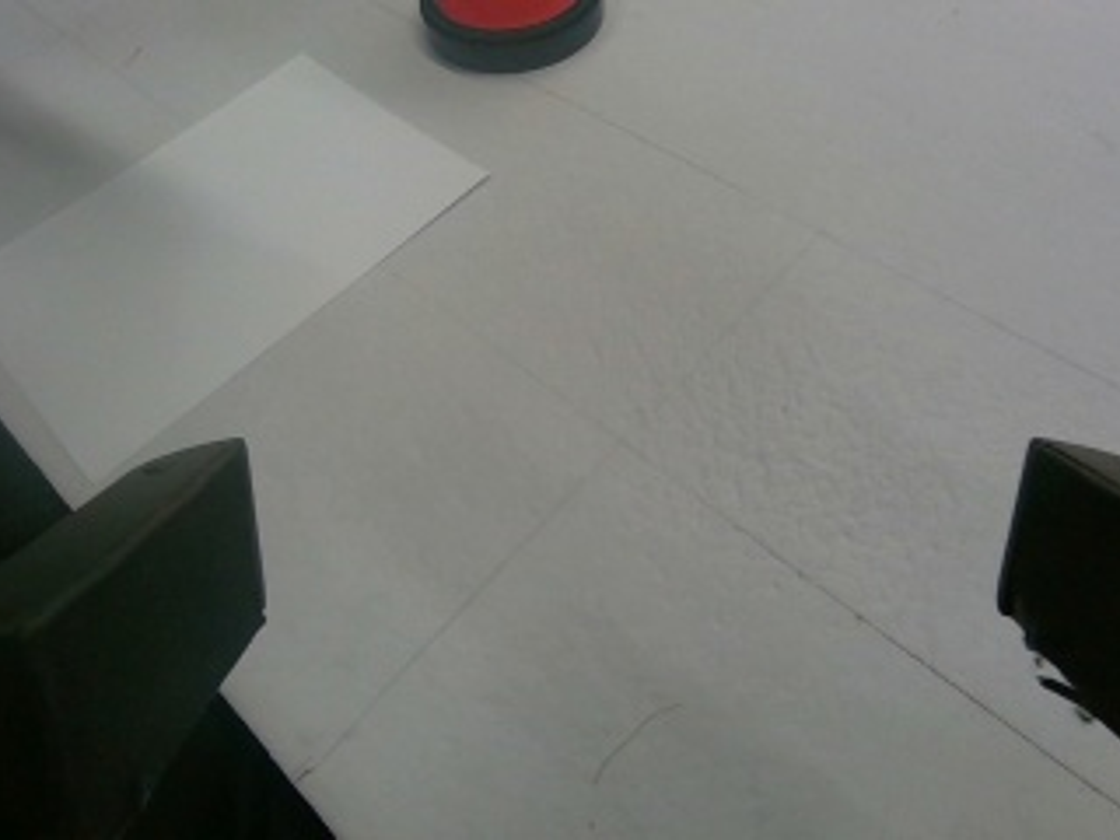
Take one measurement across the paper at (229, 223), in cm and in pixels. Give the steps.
True span ≈ 14.6 cm
Opposite edges: (21, 383), (379, 109)
Apparent span = √((379 - 21)² + (383 - 109)²) = 451 px
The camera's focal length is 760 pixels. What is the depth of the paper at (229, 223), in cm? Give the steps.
Depth = focal length · true span / apparent span = 760 · 14.6 / 451 = 24.6 cm
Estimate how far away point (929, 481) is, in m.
0.18
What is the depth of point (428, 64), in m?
0.28
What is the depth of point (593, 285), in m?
0.22
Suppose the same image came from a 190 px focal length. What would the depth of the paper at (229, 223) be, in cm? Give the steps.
Depth = focal length · true span / apparent span = 190 · 14.6 / 451 = 6.2 cm
